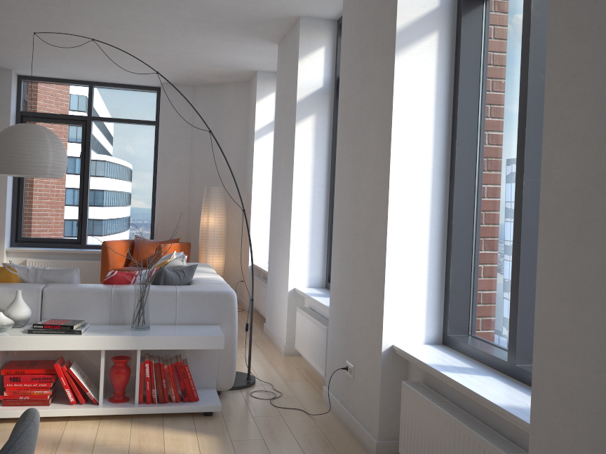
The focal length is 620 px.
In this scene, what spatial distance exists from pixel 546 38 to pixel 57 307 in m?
3.16

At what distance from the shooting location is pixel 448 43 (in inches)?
130

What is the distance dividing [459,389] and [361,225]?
1289 millimetres

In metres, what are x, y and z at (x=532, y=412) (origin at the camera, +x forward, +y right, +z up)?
(1.99, 0.72, -0.59)

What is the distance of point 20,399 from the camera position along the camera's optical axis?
3606 mm

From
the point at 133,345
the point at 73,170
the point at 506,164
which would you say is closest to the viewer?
the point at 506,164

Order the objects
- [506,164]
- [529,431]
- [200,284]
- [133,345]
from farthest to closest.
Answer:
[200,284], [133,345], [506,164], [529,431]

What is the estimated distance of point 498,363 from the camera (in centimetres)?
281

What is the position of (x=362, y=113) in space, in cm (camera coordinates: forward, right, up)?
(371, 35, 68)

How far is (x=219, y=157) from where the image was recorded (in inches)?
337

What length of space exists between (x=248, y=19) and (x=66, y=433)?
3.81 m

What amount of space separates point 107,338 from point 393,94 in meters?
2.13

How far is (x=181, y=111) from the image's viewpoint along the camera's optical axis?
346 inches

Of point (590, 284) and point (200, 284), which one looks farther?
point (200, 284)

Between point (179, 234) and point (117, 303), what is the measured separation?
193 inches

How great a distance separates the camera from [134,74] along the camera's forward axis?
8.22 metres

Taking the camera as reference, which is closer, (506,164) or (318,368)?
(506,164)

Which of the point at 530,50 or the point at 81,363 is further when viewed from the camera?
the point at 81,363

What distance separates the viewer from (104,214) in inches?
356

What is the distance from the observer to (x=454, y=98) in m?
3.29

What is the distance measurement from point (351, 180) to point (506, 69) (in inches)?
46.8

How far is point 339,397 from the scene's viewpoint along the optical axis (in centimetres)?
394

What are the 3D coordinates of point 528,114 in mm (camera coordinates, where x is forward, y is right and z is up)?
(2659, 965, 482)
